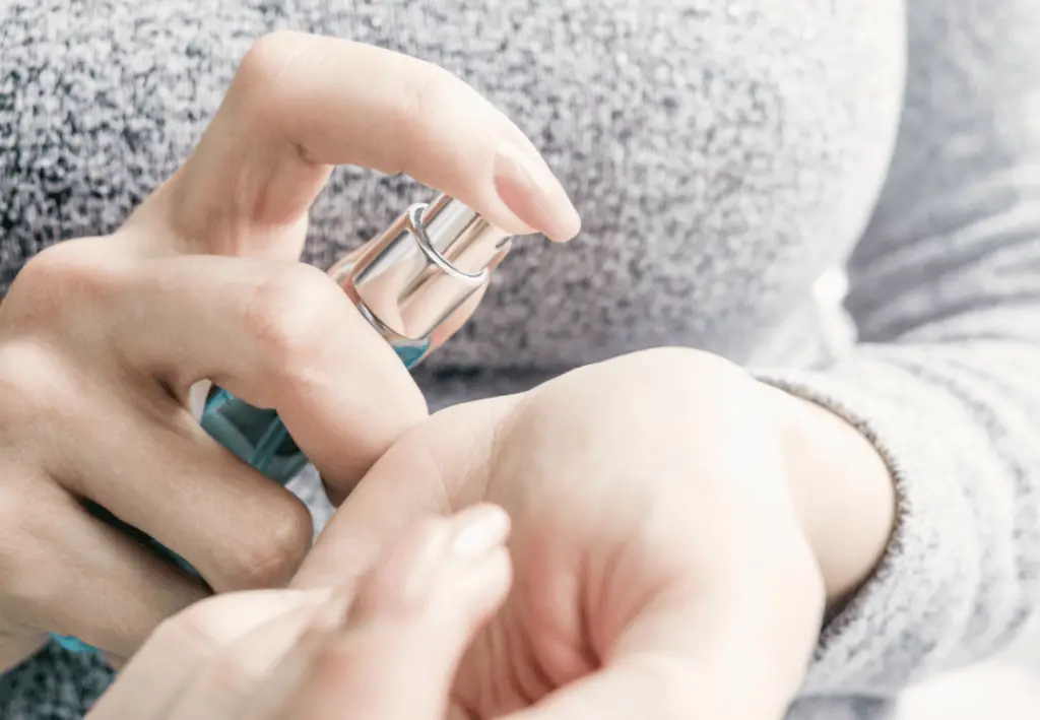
distance camera to the perfume bottle at (392, 307): 22 centimetres.
